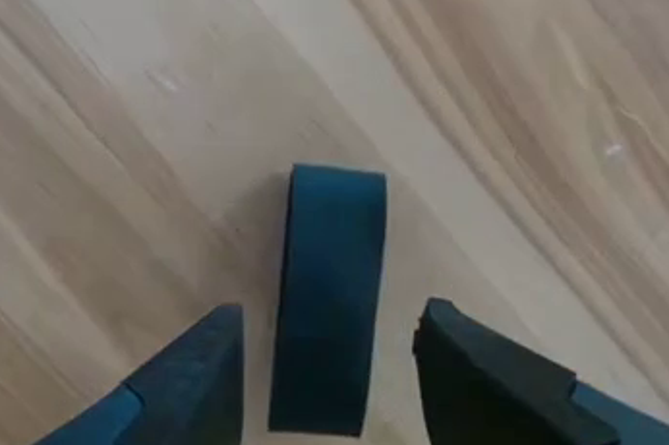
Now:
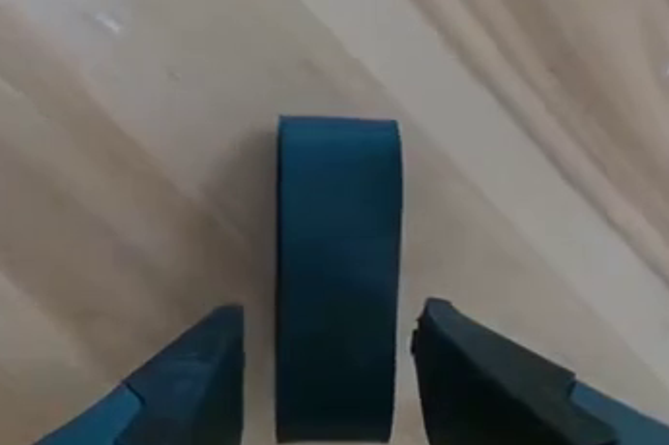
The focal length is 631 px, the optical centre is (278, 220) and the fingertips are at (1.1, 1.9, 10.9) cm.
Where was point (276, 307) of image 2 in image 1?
[278, 316]
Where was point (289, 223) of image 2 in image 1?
[293, 249]
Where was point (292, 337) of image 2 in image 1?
[288, 335]
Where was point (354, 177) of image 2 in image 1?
[348, 215]
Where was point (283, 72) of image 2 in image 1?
[299, 131]
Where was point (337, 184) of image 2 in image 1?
[333, 217]
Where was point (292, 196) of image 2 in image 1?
[297, 223]
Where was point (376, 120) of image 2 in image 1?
[369, 172]
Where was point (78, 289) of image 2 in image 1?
[114, 290]
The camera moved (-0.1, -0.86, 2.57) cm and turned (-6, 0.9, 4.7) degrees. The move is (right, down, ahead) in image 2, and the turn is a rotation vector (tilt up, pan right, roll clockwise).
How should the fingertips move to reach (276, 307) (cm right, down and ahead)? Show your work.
Match in image 1: (278, 316)
Lens distortion: small
Corrected for the turn = (278, 316) rotated by (6, -0.9, -4.7) degrees = (273, 249)
Disparity in y = 249 - 307 = -58 px
Pixels from centre = 249 - 220 = 29 px
Depth = (focal length * move down - pixels from centre * move ahead) / disparity = (631 * (-0.86) - 29 * 2.57) / (-58) = (-542.66 - 74.53) / (-58) = -617.19 / (-58) = 10.6 cm
Right of the camera = (x - centre x) * depth / focal length = (276 - 278) * 10.6 / 631 = 0.0 cm
Down from the camera = (y - centre y) * depth / focal length = (307 - 220) * 10.6 / 631 = 1.5 cm
From the fingertips = (right, down, depth) - fingertips = (0.0, 1.5, 10.6) - (1.1, 1.9, 10.9) = (-1.1, -0.4, -0.3) cm
Between the fingers? yes
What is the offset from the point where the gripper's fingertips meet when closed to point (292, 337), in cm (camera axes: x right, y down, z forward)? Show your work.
Match in image 1: (288, 335)
Lens distortion: small
Corrected for the turn = (288, 335) rotated by (6, -0.9, -4.7) degrees = (285, 267)
Disparity in y = 267 - 337 = -70 px
Pixels from centre = 267 - 220 = 47 px
Depth = (focal length * move down - pixels from centre * move ahead) / disparity = (631 * (-0.86) - 47 * 2.57) / (-70) = (-542.66 - 120.79) / (-70) = -663.45 / (-70) = 9.5 cm
Right of the camera = (x - centre x) * depth / focal length = (292 - 278) * 9.5 / 631 = 0.2 cm
Down from the camera = (y - centre y) * depth / focal length = (337 - 220) * 9.5 / 631 = 1.8 cm
From the fingertips = (right, down, depth) - fingertips = (0.2, 1.8, 9.5) - (1.1, 1.9, 10.9) = (-0.9, -0.1, -1.4) cm
Between the fingers? yes
